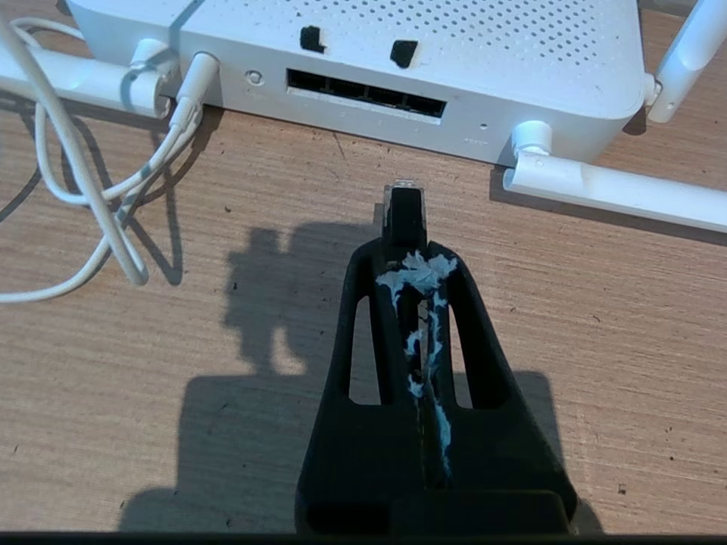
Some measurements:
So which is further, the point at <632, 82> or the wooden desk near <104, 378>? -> Of the point at <632, 82> and the wooden desk near <104, 378>, the one farther from the camera is the point at <632, 82>.
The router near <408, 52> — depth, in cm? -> Along the camera's viewing axis, the router near <408, 52> is 15.6cm out.
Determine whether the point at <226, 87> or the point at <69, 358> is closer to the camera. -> Between the point at <226, 87> and the point at <69, 358>, the one that comes first in depth is the point at <69, 358>.
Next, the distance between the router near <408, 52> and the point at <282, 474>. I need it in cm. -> distance from the router near <408, 52> to the point at <282, 474> is roughly 13.3cm
